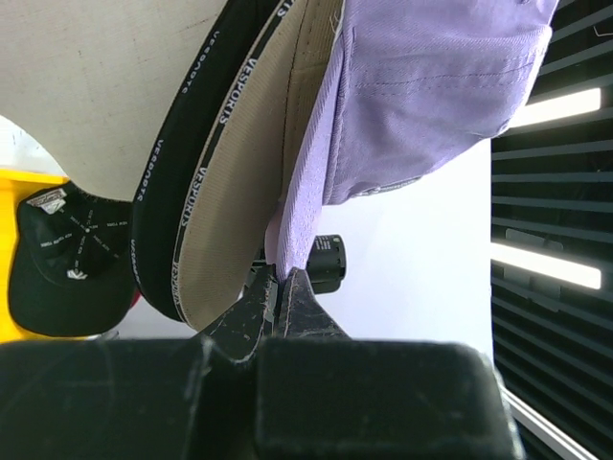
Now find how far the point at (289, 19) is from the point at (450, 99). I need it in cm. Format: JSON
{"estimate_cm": 6.6}

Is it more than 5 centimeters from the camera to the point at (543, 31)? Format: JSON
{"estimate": true}

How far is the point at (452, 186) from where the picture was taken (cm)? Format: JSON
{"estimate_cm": 91.6}

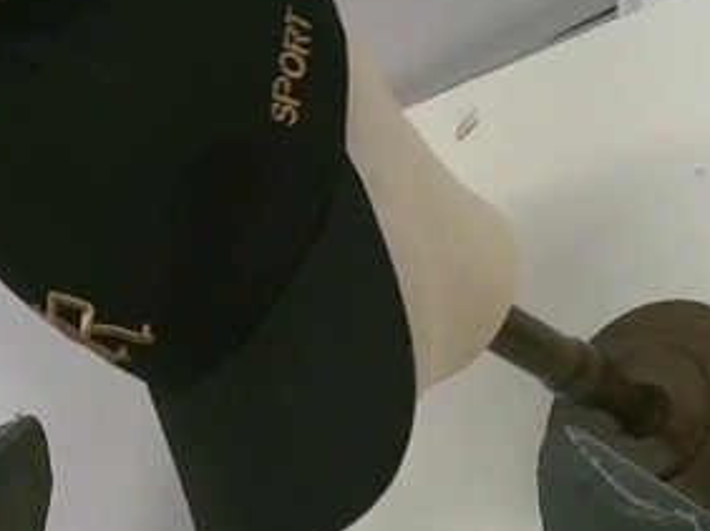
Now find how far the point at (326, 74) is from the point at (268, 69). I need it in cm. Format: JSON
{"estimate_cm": 2.3}

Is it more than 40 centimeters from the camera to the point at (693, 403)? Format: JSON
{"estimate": true}

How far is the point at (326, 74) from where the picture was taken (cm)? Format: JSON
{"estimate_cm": 35.7}

